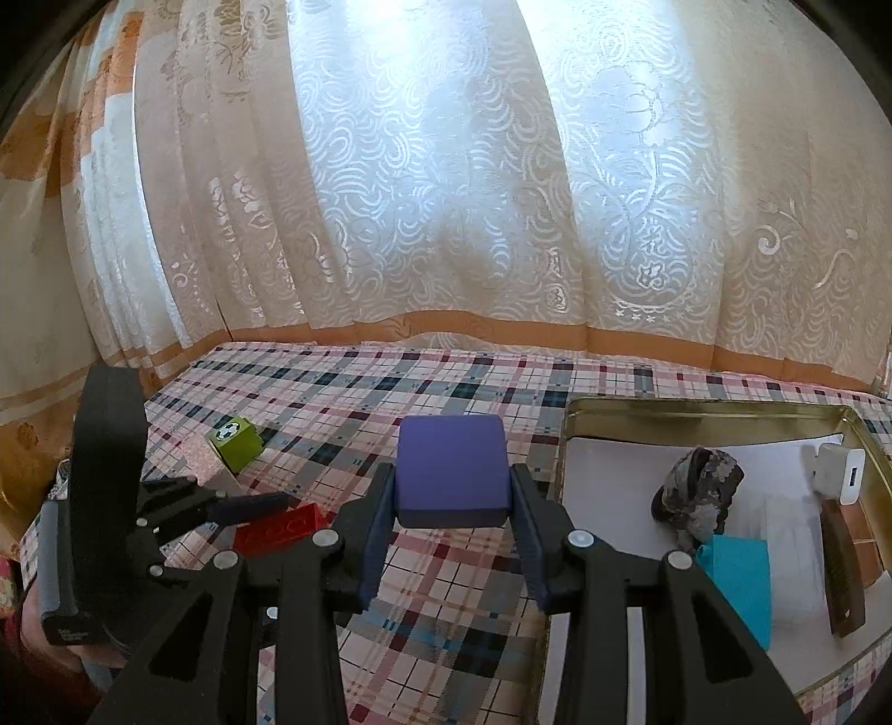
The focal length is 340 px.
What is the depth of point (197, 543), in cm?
19.1
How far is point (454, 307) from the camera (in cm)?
39.4
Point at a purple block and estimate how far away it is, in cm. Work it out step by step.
Pixel: (453, 479)
Endpoints: (396, 471), (508, 471)
Size in the image = 508 - 396 = 112 px
True size: about 3.8 cm
Distance from the camera = focal length * true size / size in the image = 340 * 3.8 / 112 = 11.5 cm
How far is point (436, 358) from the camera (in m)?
0.385
